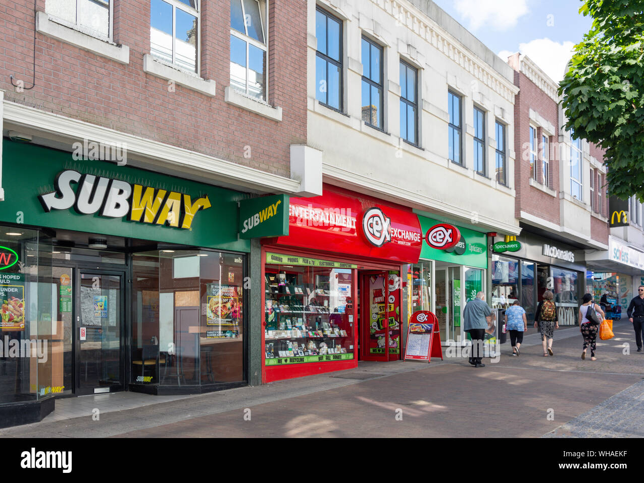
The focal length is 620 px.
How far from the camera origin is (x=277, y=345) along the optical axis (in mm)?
12393

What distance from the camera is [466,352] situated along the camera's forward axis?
17301 millimetres

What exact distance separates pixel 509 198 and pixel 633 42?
7.60 meters

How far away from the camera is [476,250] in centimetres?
1933

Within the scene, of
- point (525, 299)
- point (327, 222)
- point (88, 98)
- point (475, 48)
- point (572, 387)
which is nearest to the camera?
point (88, 98)

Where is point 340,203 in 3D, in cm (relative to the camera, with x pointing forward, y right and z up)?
(1328, 39, 81)

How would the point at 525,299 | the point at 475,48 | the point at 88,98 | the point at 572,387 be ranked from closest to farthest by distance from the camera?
the point at 88,98
the point at 572,387
the point at 475,48
the point at 525,299

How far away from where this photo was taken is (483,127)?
63.4ft

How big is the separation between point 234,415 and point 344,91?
7550 millimetres

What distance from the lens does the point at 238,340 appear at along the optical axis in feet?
37.7

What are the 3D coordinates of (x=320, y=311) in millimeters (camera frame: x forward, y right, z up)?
(13758, -33, -1552)

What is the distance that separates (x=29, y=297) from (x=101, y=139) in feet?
7.69

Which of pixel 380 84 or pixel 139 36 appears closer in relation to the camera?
pixel 139 36

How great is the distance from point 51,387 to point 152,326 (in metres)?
1.93

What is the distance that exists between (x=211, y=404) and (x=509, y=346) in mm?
12225

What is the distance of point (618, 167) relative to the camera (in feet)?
44.3

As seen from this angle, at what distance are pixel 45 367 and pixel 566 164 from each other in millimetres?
20938

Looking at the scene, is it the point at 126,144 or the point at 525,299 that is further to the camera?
the point at 525,299

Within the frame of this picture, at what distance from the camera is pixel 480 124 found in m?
19.2

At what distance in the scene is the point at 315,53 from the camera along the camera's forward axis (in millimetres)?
12524

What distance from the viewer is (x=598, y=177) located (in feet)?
95.6

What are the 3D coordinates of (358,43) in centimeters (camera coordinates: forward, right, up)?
(1367, 81, 434)

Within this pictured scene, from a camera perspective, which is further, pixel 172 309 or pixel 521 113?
pixel 521 113
